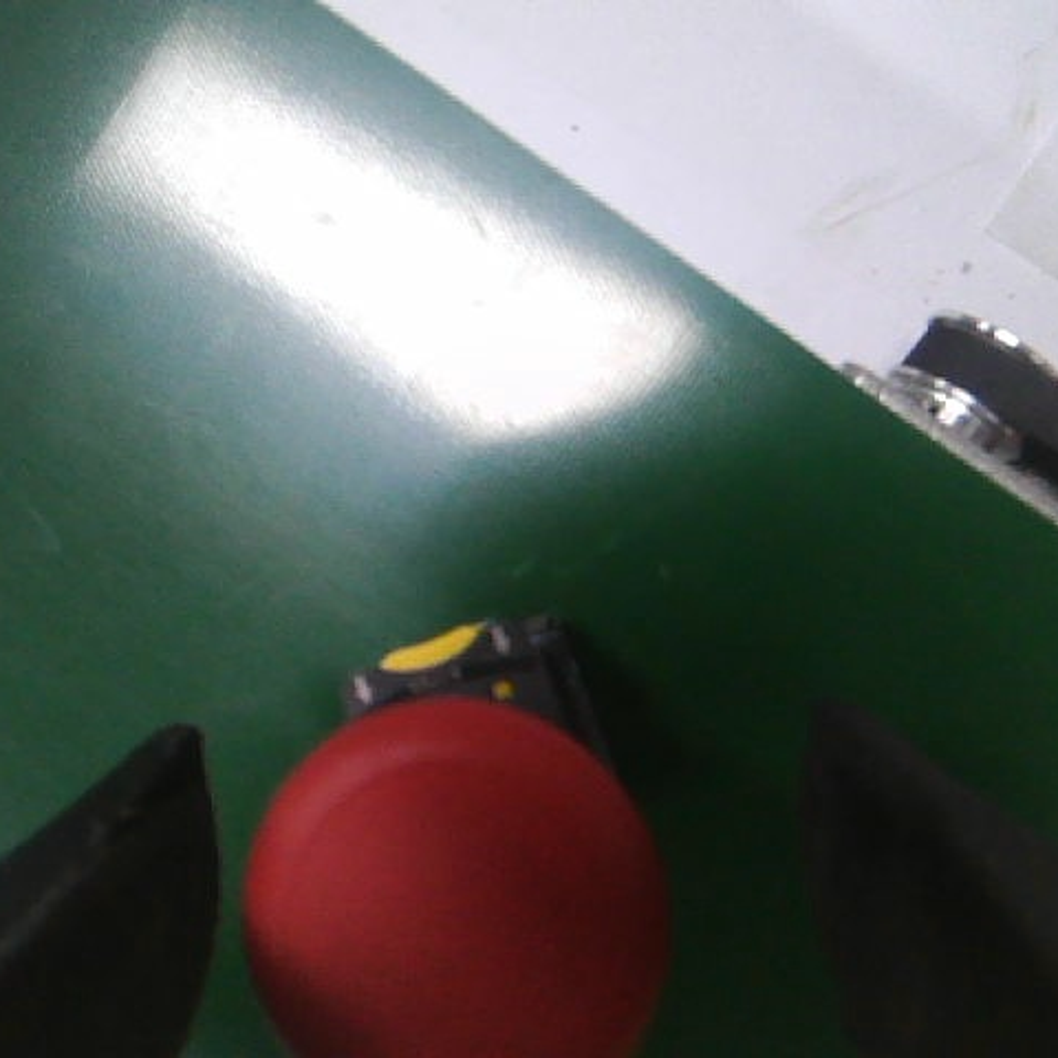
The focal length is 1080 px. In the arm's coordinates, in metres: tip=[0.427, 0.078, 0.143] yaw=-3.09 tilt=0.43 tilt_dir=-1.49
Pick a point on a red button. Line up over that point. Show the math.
Red button: pixel (459, 893)
Going straight down, the gripper lands at: (524, 801)
Error right in the picture ≈ -0.006 m
Error up in the picture ≈ -0.005 m
Picture right, in the arm's axes = (cos(yaw), sin(yaw)) = (cos(-3.09), sin(-3.09)) = (-0.999, -0.052)
Picture up, in the arm's axes = (-sin(yaw), cos(yaw)) = (0.052, -0.999)
Move = error right × picture right + error up × picture up = -0.006 × (-0.999, -0.052) + (-0.005) × (0.052, -0.999) = (0.006, 0.005) m
Target = tip + move = (0.427, 0.078) + (0.006, 0.005) = (0.433, 0.083) m
Length of the move = √(0.006² + 0.005²) = 0.008 m
Lined up to begin with (within 0.02 m)? 0.008 < 0.02, so yes
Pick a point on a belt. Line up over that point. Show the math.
Belt: pixel (133, 397)
Going straight down, the gripper lands at: (524, 801)
Error right in the picture ≈ -0.060 m
Error up in the picture ≈ 0.054 m
Picture right, in the arm's axes = (cos(yaw), sin(yaw)) = (cos(-3.09), sin(-3.09)) = (-0.999, -0.052)
Picture up, in the arm's axes = (-sin(yaw), cos(yaw)) = (0.052, -0.999)
Move = error right × picture right + error up × picture up = -0.060 × (-0.999, -0.052) + 0.054 × (0.052, -0.999) = (0.063, -0.051) m
Target = tip + move = (0.427, 0.078) + (0.063, -0.051) = (0.490, 0.027) m
Length of the move = √(0.063² + (-0.051)²) = 0.081 m
Lined up to begin with (within 0.02 m)? 0.081 ≥ 0.02, so no
